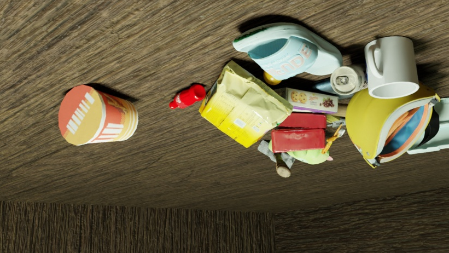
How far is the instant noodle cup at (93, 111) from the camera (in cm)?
109.2
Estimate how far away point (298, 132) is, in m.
1.137
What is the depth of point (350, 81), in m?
0.939
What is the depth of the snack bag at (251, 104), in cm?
105.6
